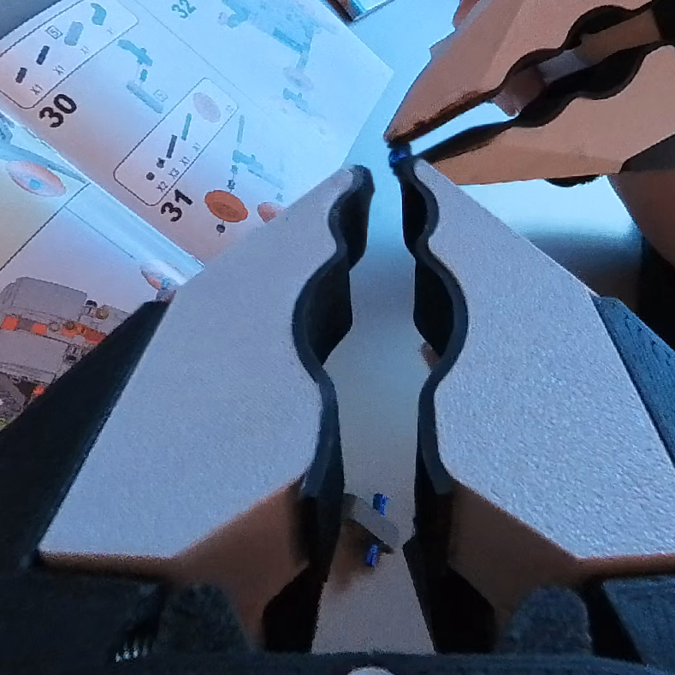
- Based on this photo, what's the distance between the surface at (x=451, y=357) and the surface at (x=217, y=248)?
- The Euclidean distance from the surface at (x=451, y=357) to the surface at (x=217, y=248) measures 181 millimetres.
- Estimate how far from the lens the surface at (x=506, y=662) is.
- The depth of the surface at (x=506, y=662) is 57 millimetres.
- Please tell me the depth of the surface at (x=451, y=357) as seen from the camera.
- The camera's distance to the surface at (x=451, y=357) comes out to 87 millimetres.
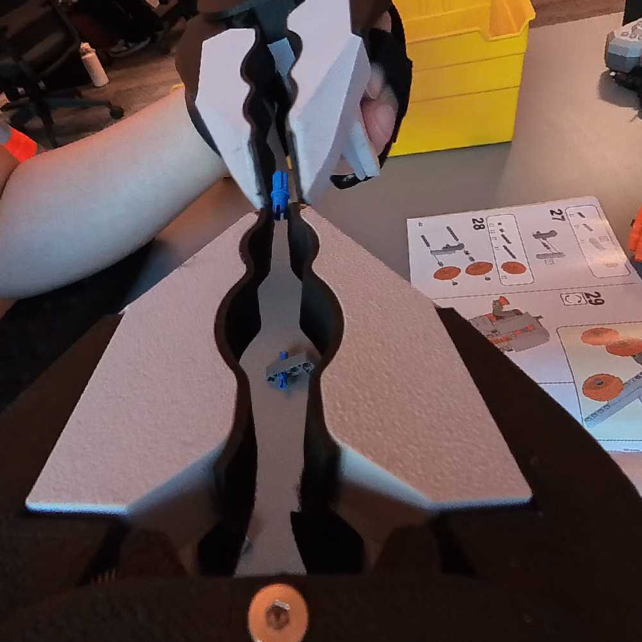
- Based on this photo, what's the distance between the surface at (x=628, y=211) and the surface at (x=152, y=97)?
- The Euclidean distance from the surface at (x=628, y=211) to the surface at (x=152, y=97) measures 2785 millimetres.
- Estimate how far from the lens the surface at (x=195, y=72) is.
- The depth of the surface at (x=195, y=72) is 189 millimetres.
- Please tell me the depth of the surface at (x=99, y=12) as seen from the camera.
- The camera's distance to the surface at (x=99, y=12) comes out to 3004 millimetres.
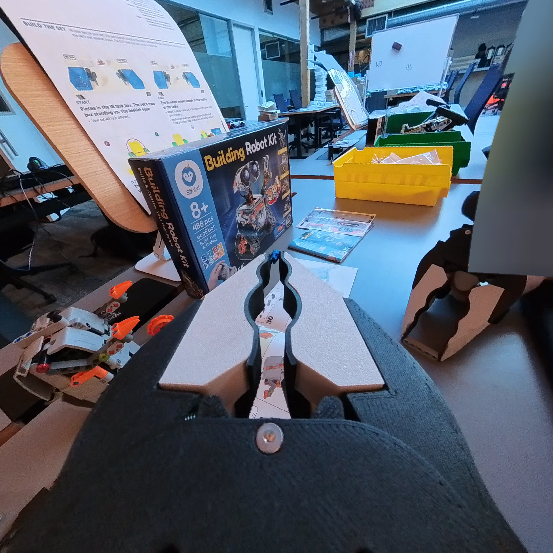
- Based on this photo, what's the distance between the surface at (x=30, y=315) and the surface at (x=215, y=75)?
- The Euclidean distance from the surface at (x=30, y=315) to the surface at (x=215, y=75) measures 5638 millimetres.
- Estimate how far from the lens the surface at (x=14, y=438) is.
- The depth of the surface at (x=14, y=438) is 253 millimetres.
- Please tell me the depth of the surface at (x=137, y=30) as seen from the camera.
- The camera's distance to the surface at (x=137, y=30) comes out to 363 millimetres.
